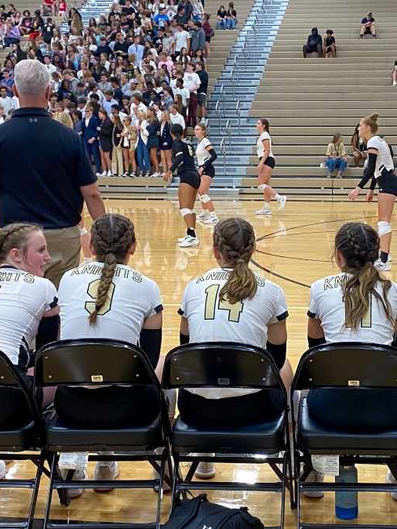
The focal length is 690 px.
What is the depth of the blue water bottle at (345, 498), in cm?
281.1
